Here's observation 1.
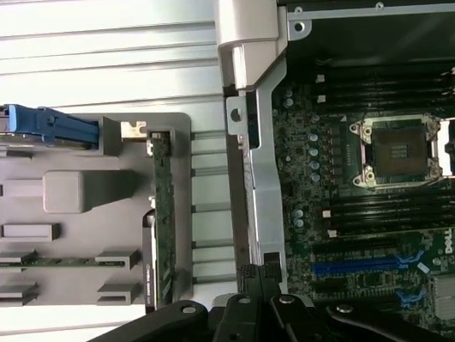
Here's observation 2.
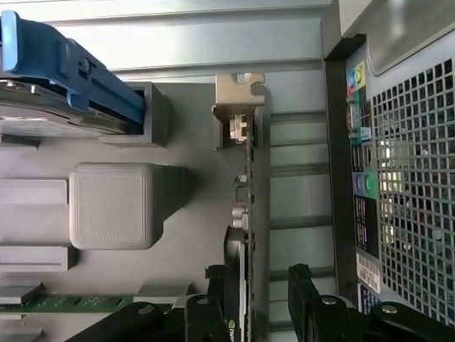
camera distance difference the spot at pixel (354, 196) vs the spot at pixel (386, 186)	5 cm
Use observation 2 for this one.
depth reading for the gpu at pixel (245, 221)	17 cm
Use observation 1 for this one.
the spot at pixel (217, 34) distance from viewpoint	21 cm
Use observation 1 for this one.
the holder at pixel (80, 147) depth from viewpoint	32 cm
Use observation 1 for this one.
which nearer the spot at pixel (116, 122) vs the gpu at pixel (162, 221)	the gpu at pixel (162, 221)
